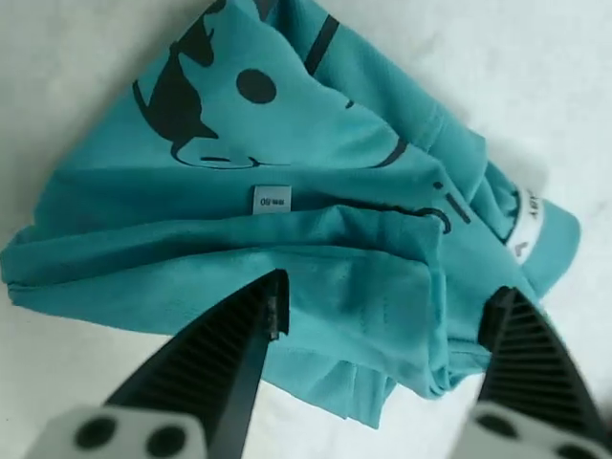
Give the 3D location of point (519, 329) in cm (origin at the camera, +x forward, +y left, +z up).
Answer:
(10.1, -4.8, -2.3)

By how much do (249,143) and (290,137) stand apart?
1.4cm

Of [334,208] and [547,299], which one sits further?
[547,299]

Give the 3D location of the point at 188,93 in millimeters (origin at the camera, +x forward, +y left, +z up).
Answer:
(139, 41, 44)

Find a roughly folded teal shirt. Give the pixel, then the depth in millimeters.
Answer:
(287, 192), 150 millimeters

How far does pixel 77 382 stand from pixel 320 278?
0.15 m

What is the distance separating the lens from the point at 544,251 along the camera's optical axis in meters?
0.15

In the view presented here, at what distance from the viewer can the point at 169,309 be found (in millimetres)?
147

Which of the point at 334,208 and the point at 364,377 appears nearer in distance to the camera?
the point at 334,208

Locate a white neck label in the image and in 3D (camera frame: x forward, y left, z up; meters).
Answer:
(524, 224), at (0.143, -0.069, 0.002)

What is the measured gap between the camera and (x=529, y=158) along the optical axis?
15.7cm

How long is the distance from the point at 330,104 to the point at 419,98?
0.093 ft

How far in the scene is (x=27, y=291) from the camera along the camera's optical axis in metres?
0.15

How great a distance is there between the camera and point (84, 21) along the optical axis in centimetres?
14.5

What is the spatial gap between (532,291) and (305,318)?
78 millimetres

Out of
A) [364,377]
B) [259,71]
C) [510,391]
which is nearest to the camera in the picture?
[510,391]

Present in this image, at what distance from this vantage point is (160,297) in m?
0.14

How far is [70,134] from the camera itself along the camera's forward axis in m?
0.16

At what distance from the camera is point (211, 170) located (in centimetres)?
15.2

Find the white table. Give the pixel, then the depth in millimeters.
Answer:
[77,56], 150 millimeters
